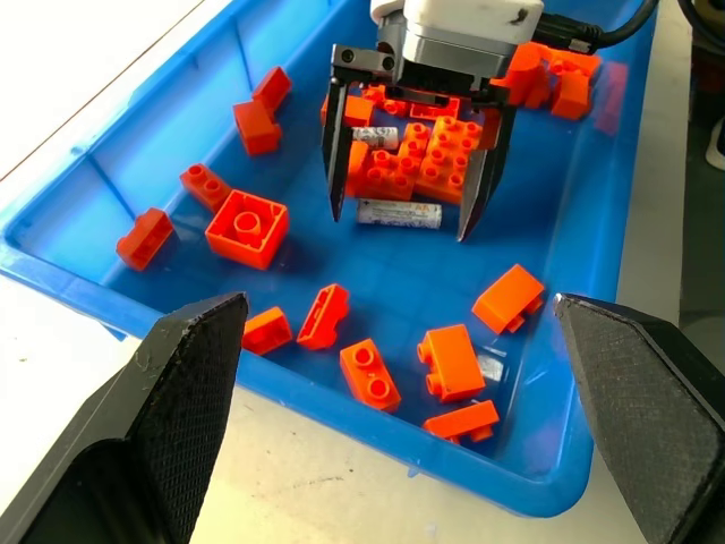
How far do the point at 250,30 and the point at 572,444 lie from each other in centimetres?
26.7

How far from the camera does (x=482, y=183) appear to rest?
0.227m

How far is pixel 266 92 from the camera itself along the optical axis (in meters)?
0.277

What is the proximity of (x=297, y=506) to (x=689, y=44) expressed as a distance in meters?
0.458

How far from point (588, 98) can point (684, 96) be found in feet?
0.326

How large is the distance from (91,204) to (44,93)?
14.4cm

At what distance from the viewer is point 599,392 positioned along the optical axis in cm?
8.3

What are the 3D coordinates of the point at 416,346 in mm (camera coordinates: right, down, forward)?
(26, 35, 214)

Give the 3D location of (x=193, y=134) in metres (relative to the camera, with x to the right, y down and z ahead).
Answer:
(-0.092, -0.076, 0.244)

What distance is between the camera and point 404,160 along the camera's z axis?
26.0cm

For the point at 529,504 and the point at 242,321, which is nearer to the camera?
the point at 242,321

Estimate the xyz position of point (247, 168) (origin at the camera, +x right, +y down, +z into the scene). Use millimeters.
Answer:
(-67, -62, 264)

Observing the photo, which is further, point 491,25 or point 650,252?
point 650,252

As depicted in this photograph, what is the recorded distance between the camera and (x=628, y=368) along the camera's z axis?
0.074m

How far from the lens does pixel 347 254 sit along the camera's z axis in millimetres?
239

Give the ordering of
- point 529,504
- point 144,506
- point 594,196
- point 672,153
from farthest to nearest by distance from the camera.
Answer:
1. point 672,153
2. point 594,196
3. point 529,504
4. point 144,506

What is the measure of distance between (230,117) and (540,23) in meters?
0.178

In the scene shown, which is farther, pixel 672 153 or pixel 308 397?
pixel 672 153

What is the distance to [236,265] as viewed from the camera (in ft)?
0.757

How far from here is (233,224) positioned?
0.746ft

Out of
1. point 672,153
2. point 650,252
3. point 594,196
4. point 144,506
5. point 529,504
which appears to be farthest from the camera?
point 672,153

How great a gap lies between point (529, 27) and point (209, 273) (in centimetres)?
17.6

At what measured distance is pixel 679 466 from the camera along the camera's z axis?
0.201 feet
